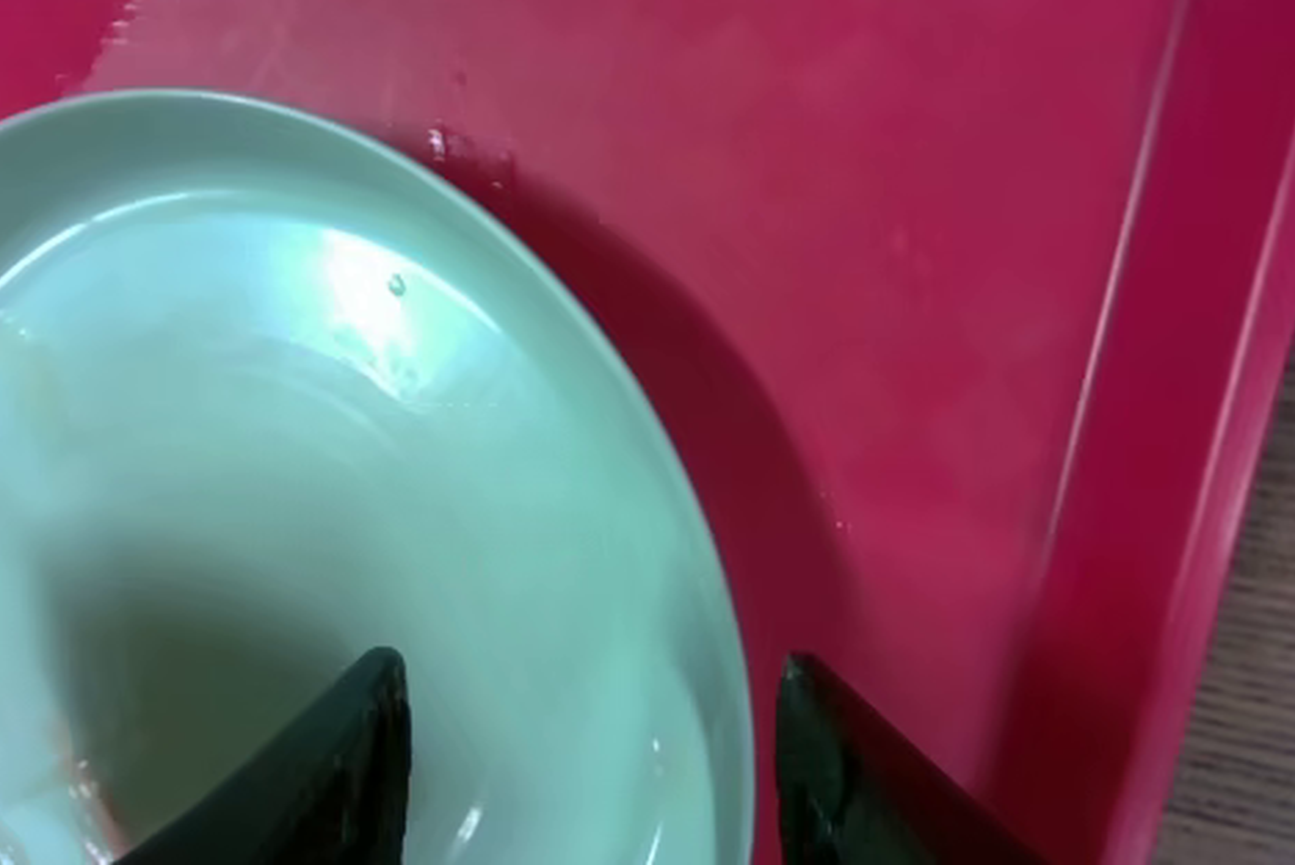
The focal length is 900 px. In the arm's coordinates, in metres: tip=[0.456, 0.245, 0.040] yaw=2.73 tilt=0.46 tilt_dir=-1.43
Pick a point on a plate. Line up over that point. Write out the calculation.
Plate: pixel (208, 426)
Spot straight below the gripper: (652, 599)
Gap right in the image: about -0.078 m
Gap up in the image: about 0.023 m
Image right, in the arm's axes = (cos(yaw), sin(yaw)) = (cos(2.73), sin(2.73)) = (-0.916, 0.400)
Image up, in the arm's axes = (-sin(yaw), cos(yaw)) = (-0.400, -0.916)
Move = gap right * image right + gap up * image up = -0.078 * (-0.916, 0.400) + 0.023 * (-0.400, -0.916) = (0.062, -0.052) m
Target = tip + move = (0.456, 0.245) + (0.062, -0.052) = (0.518, 0.193) m
Length of the move = sqrt(0.062^2 + (-0.052)^2) = 0.081 m
Lined up already (within 0.02 m)? 0.081 >= 0.02, so no
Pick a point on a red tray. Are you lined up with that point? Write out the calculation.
Red tray: pixel (896, 122)
Spot straight below the gripper: (652, 599)
Gap right in the image: about 0.033 m
Gap up in the image: about 0.068 m
Image right, in the arm's axes = (cos(yaw), sin(yaw)) = (cos(2.73), sin(2.73)) = (-0.916, 0.400)
Image up, in the arm's axes = (-sin(yaw), cos(yaw)) = (-0.400, -0.916)
Move = gap right * image right + gap up * image up = 0.033 * (-0.916, 0.400) + 0.068 * (-0.400, -0.916) = (-0.057, -0.049) m
Target = tip + move = (0.456, 0.245) + (-0.057, -0.049) = (0.399, 0.196) m
Length of the move = sqrt((-0.057)^2 + (-0.049)^2) = 0.075 m
Lined up (within 0.02 m)? 0.075 >= 0.02, so no
